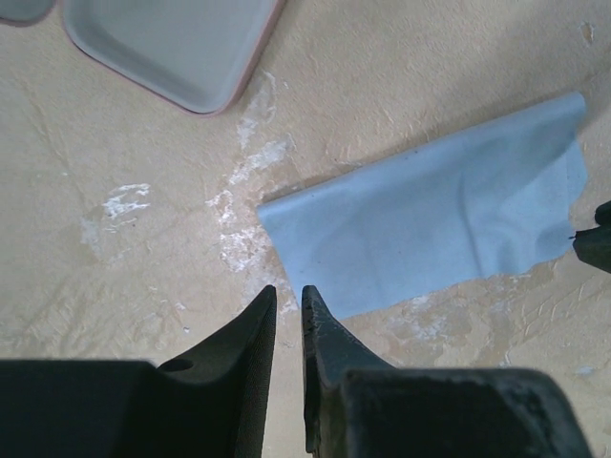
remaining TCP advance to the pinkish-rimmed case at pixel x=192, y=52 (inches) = 3
